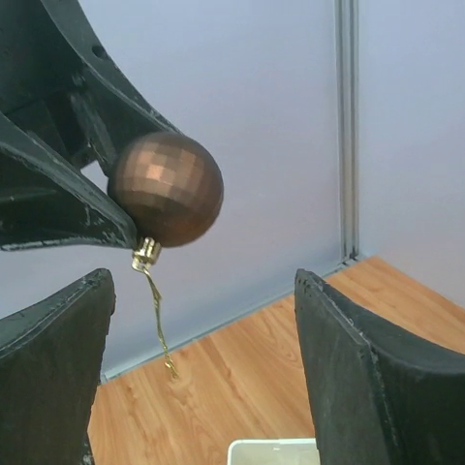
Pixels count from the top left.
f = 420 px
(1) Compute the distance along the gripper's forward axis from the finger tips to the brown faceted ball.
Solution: 2.8 cm
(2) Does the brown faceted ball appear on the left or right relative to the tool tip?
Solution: Left
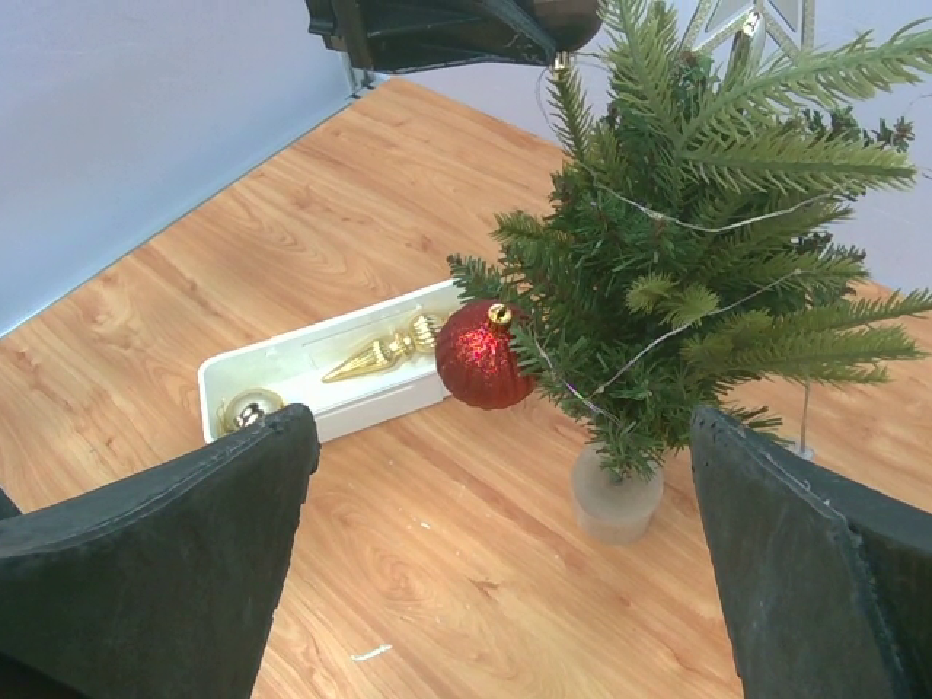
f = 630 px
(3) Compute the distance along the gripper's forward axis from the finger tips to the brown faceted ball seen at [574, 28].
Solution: 19.5 cm
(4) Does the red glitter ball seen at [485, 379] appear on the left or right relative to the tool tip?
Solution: Left
